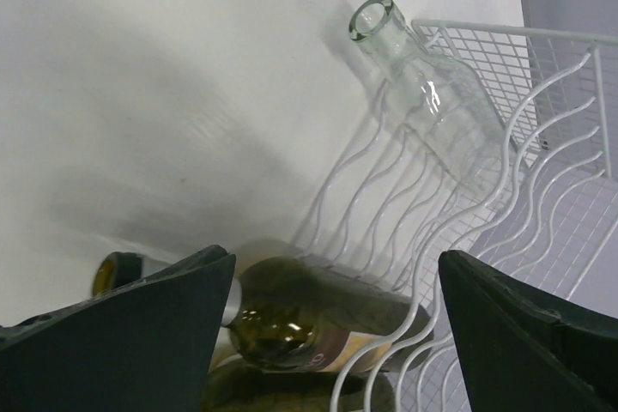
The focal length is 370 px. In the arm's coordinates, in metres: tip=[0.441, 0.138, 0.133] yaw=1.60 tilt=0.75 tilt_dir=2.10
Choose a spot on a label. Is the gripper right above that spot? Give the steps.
Label: pixel (342, 342)
Going straight down, the gripper lands at: (220, 160)
Error right in the image ≈ 0.036 m
Error up in the image ≈ -0.120 m
Image right, in the arm's axes = (cos(yaw), sin(yaw)) = (cos(1.60), sin(1.60)) = (-0.029, 1.000)
Image up, in the arm's axes = (-sin(yaw), cos(yaw)) = (-1.000, -0.029)
Move = error right × image right + error up × image up = 0.036 × (-0.029, 1.000) + (-0.120) × (-1.000, -0.029) = (0.119, 0.039) m
Goal = tip + move = (0.441, 0.138) + (0.119, 0.039) = (0.560, 0.177) m
Distance to move = √(0.119² + 0.039²) = 0.125 m
Lined up (within 0.02 m)? 0.125 ≥ 0.02, so no
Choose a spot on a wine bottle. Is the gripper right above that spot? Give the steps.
Wine bottle: pixel (305, 315)
Going straight down, the gripper lands at: (220, 160)
Error right in the image ≈ 0.013 m
Error up in the image ≈ -0.089 m
Image right, in the arm's axes = (cos(yaw), sin(yaw)) = (cos(1.60), sin(1.60)) = (-0.029, 1.000)
Image up, in the arm's axes = (-sin(yaw), cos(yaw)) = (-1.000, -0.029)
Move = error right × image right + error up × image up = 0.013 × (-0.029, 1.000) + (-0.089) × (-1.000, -0.029) = (0.089, 0.016) m
Goal = tip + move = (0.441, 0.138) + (0.089, 0.016) = (0.530, 0.154) m
Distance to move = √(0.089² + 0.016²) = 0.090 m
Lined up (within 0.02 m)? 0.090 ≥ 0.02, so no
